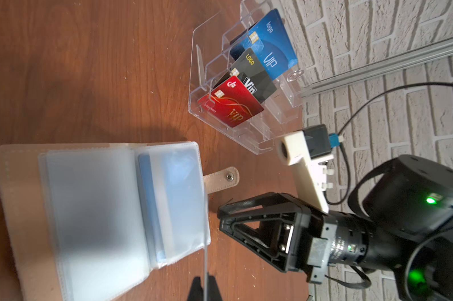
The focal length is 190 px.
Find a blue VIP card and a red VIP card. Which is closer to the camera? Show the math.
Blue VIP card: at (267, 38), depth ≈ 21.7 cm
Red VIP card: at (233, 104), depth ≈ 25.1 cm
Compare the depths: 21.7 < 25.1
Closer to the camera: blue VIP card
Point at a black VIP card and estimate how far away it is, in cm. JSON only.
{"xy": [248, 68], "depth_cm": 22.5}
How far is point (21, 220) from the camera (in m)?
0.096
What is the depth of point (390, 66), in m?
0.622
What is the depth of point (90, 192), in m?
0.121
